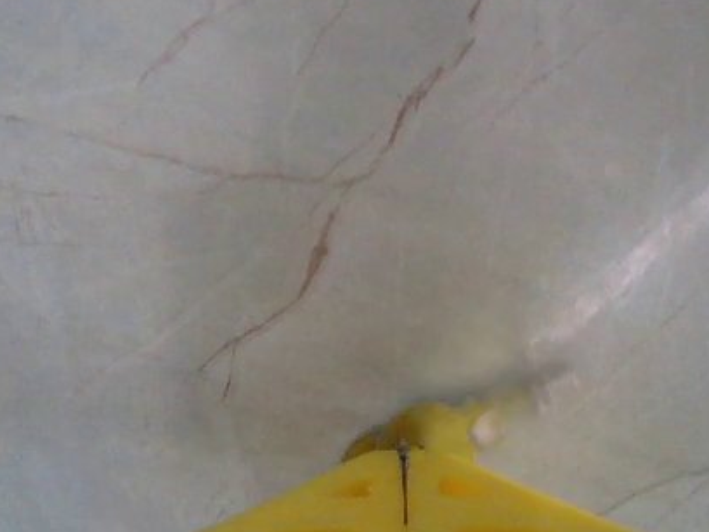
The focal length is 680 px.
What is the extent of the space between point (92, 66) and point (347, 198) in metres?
0.035

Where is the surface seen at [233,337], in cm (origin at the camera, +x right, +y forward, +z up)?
(-1.6, 9.5, -1.0)

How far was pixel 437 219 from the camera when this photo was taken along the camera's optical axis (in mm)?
89

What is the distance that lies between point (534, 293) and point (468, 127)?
25mm

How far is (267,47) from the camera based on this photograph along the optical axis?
0.269 feet

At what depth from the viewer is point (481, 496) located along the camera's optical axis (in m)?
0.078

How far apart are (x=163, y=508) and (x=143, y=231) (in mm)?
43

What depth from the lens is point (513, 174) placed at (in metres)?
0.087

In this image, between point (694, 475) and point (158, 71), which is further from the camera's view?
point (694, 475)

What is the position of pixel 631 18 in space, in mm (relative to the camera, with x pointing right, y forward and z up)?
(34, 81, 31)

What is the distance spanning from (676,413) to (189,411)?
72mm

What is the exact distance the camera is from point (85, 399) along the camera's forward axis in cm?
9.8

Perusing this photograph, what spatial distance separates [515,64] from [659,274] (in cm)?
3.6

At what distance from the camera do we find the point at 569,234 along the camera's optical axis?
9.0 cm

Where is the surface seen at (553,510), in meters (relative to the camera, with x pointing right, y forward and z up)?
(0.021, 0.073, -0.026)

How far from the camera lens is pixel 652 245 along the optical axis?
91 millimetres

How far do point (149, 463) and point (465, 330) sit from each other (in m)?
0.050

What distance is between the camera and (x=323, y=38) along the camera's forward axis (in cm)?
8.2

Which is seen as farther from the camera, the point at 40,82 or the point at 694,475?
the point at 694,475

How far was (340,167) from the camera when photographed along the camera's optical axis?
0.087 m
